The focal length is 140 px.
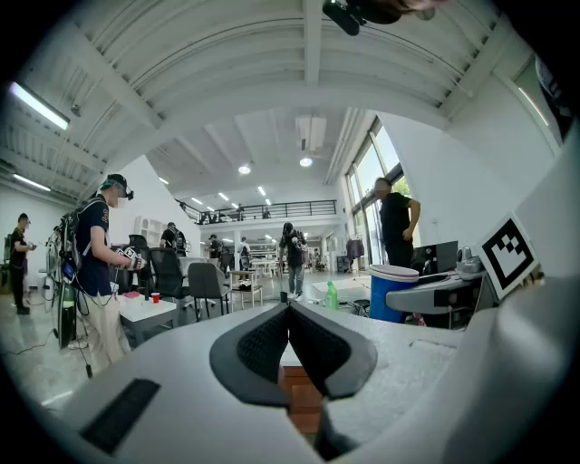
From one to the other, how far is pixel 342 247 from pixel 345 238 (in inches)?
21.20

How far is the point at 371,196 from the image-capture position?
12.586 feet

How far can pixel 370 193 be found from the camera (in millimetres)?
3825

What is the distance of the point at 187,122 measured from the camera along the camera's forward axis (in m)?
1.109

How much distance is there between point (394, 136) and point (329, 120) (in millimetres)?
2590

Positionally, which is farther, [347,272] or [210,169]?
[210,169]

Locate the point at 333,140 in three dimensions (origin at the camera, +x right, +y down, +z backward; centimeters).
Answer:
(168.1, -355.0, -460.0)

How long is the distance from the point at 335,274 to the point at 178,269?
495.8 centimetres

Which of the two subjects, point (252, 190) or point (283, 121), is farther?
point (252, 190)

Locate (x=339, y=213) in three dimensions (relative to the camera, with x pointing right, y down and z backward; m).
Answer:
(2.299, -0.857, -6.080)

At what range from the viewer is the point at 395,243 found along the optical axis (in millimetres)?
1237

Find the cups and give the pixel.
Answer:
(381,298)

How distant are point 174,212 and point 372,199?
6346 mm

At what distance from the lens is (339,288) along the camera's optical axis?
3.007m

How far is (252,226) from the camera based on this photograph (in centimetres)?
623.9

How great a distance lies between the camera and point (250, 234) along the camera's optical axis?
6.612 metres

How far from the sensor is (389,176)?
2920 millimetres

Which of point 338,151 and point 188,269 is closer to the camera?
point 188,269
